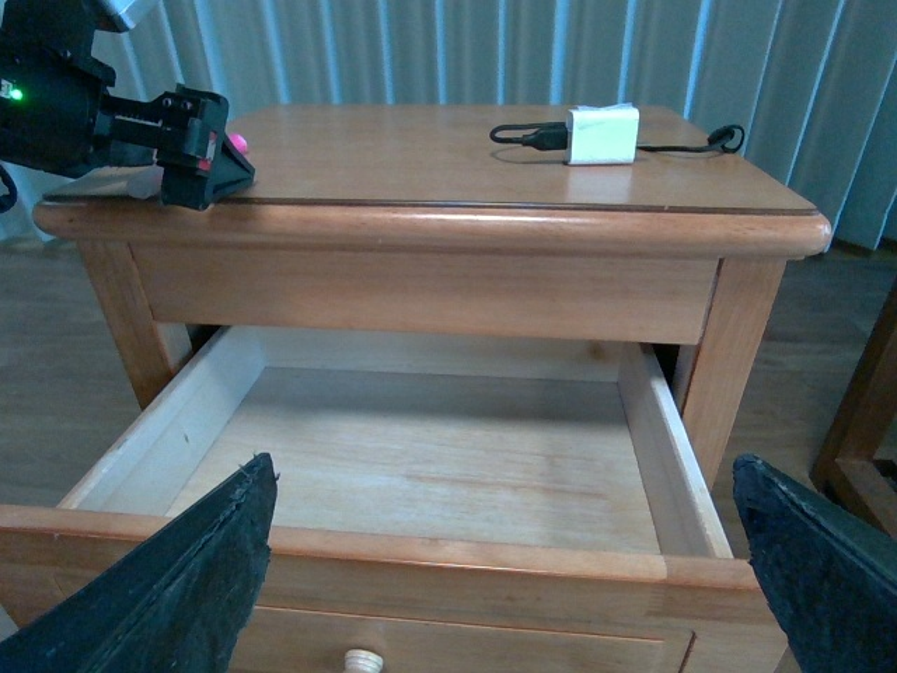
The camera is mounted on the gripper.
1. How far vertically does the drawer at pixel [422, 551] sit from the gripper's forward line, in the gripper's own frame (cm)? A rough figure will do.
Down 12 cm
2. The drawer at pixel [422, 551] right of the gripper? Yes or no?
No
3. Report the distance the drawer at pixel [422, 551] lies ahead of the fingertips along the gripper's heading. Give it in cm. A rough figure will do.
Around 8 cm
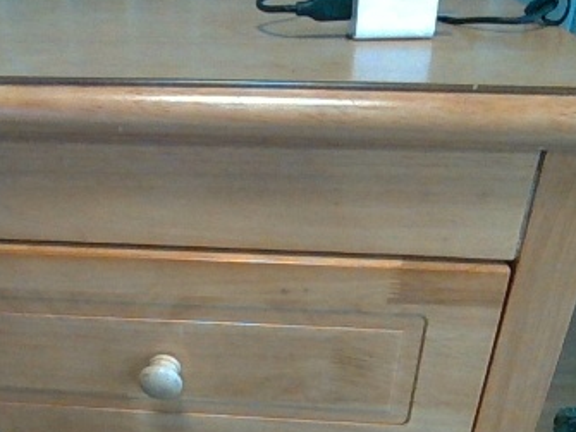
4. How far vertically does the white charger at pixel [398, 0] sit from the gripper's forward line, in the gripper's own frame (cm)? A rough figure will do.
Up 1 cm
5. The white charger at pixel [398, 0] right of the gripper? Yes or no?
Yes
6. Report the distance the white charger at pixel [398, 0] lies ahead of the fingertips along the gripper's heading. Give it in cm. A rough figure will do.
Around 33 cm
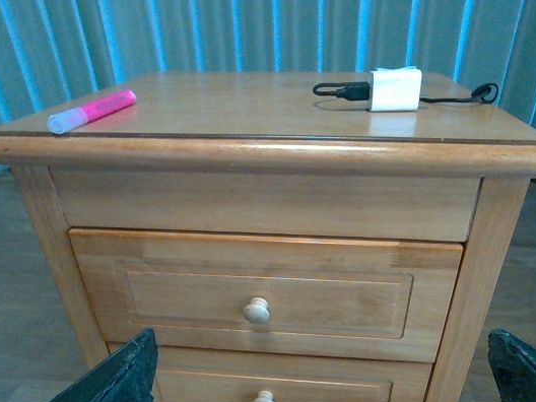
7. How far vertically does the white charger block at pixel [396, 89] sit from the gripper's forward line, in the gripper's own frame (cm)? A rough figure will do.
Up 1 cm
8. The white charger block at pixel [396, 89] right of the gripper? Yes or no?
Yes
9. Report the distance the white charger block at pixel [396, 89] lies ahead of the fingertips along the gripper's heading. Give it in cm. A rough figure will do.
Around 32 cm
